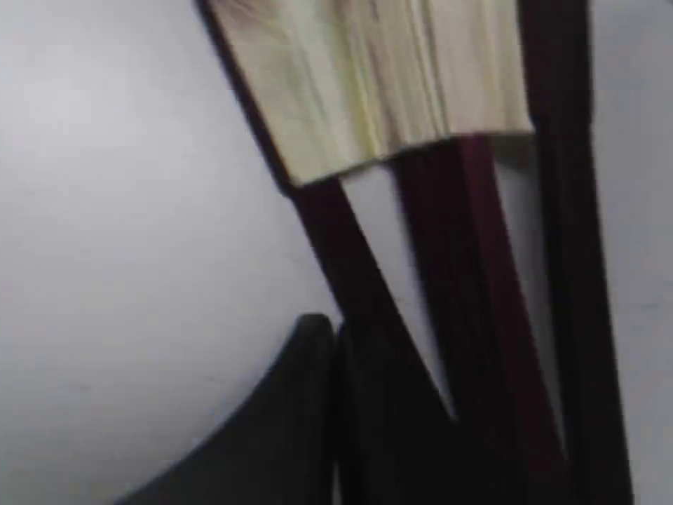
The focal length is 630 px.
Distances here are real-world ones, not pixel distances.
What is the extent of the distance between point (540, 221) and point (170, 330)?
2.94 inches

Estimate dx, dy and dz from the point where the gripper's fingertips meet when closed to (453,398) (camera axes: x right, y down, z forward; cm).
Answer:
(2.4, 0.5, 0.0)

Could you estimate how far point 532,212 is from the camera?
127 mm

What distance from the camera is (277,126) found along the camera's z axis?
11.2 cm

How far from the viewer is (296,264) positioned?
0.371 feet

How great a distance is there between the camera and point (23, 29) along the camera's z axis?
4.09 inches

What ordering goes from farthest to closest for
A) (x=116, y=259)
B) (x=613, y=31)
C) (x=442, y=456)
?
1. (x=613, y=31)
2. (x=116, y=259)
3. (x=442, y=456)

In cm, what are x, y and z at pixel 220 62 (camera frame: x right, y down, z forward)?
(-2.1, -3.4, 11.0)

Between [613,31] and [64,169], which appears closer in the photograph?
[64,169]

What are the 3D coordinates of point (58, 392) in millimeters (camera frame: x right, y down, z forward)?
(-44, 22, 102)

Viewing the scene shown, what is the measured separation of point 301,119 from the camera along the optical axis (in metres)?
0.113

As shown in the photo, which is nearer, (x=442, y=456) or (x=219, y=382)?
(x=442, y=456)

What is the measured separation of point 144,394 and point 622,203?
0.101 m

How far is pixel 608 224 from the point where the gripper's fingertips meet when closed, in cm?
6.5

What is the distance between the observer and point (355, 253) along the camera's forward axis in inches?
4.58

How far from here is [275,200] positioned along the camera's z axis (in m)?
0.113

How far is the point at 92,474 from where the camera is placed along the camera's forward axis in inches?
4.22

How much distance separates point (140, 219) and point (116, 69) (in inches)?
1.05

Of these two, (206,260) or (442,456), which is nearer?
(442,456)

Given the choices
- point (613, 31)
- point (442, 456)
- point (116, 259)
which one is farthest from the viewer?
point (613, 31)

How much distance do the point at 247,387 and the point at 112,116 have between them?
52 mm

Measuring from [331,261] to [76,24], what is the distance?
0.198 feet

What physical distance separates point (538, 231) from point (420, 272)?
0.027m

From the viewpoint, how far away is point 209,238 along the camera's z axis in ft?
0.357

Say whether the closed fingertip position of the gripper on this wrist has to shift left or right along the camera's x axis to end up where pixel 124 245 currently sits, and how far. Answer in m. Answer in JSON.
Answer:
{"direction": "left", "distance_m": 0.034}

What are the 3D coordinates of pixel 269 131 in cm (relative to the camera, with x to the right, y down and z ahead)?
(-1.2, -2.2, 11.2)
